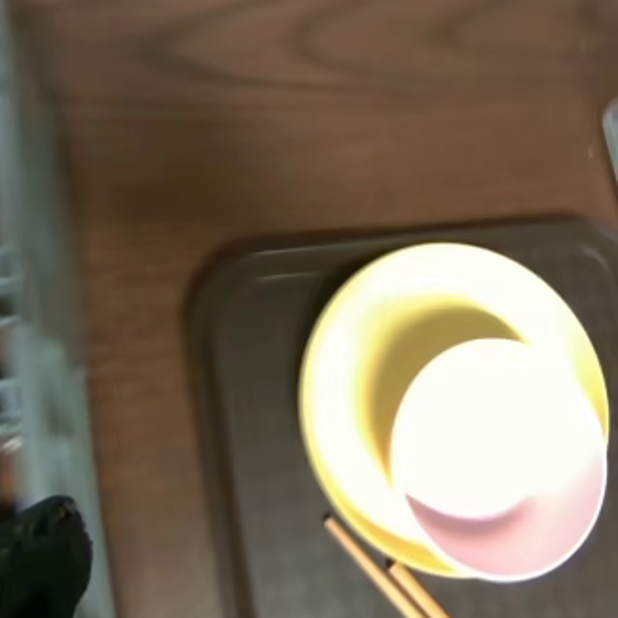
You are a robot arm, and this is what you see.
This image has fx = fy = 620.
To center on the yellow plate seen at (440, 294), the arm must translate right.
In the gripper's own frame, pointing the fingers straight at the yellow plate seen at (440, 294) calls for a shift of 4.8 cm right and 7.7 cm down.
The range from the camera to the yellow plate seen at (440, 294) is 36.8 cm.
